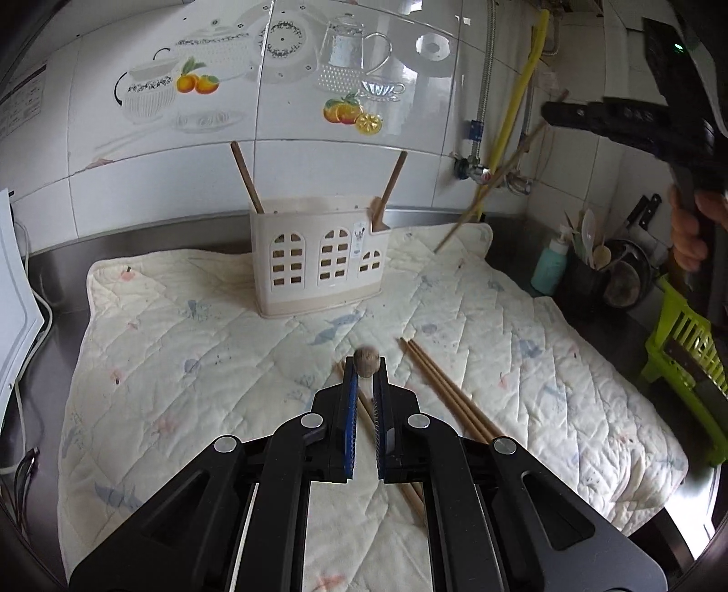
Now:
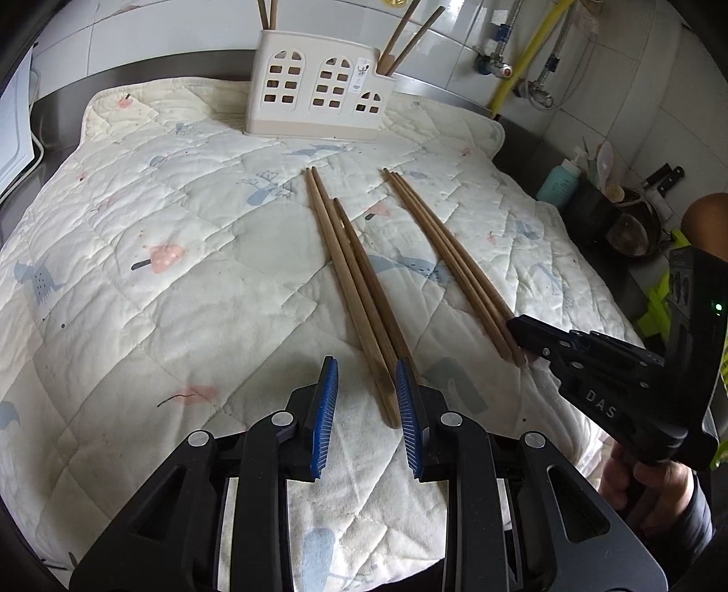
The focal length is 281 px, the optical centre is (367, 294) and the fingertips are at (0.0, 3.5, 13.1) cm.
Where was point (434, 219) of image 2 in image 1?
[454, 389]
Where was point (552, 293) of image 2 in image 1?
[557, 411]
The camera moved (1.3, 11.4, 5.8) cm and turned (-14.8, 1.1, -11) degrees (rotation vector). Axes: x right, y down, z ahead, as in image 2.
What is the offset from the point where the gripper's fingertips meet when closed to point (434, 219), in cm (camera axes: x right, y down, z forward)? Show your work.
Match in image 1: (454, 389)
Lens distortion: too large to triangulate
Depth by eye ≈ 25.3 cm
Right of the camera ≈ 6.3 cm
Down from the camera ≈ -7.1 cm
From the fingertips = (right, down, depth) - fingertips = (6.3, -7.1, 25.3) - (0.0, 3.5, 13.1) = (6.3, -10.6, 12.2) cm
Would the fingertips close on that exact spot? no
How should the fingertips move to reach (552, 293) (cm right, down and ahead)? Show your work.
Match in image 1: (557, 411)
Lens distortion: too large to triangulate
Depth by eye ≈ 24.4 cm
Right of the camera ≈ 19.0 cm
Down from the camera ≈ -0.1 cm
From the fingertips = (right, down, depth) - fingertips = (19.0, -0.1, 24.4) - (0.0, 3.5, 13.1) = (19.0, -3.6, 11.3) cm
Would the fingertips close on that exact spot? no
